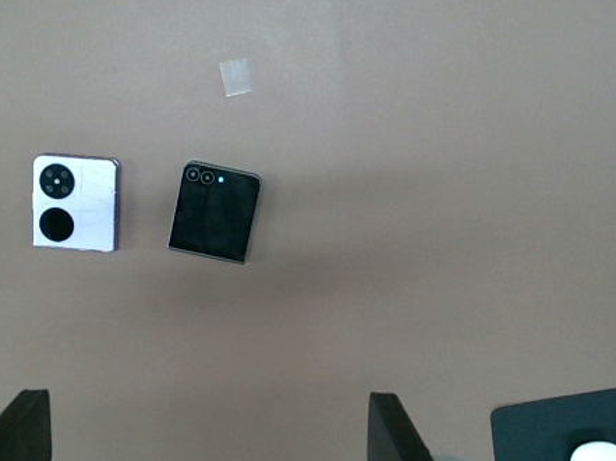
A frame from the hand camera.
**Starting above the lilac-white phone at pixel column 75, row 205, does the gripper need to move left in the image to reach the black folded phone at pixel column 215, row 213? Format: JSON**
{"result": "no"}

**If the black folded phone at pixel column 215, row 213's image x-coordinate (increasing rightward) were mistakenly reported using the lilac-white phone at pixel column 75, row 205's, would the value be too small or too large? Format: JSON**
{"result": "too small"}

